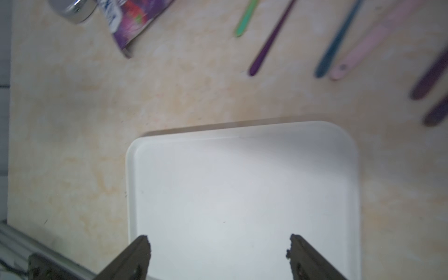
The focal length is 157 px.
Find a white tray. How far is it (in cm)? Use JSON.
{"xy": [241, 170], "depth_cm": 20.1}
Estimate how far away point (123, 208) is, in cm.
27.5
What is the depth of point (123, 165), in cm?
27.2
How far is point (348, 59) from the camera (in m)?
0.161
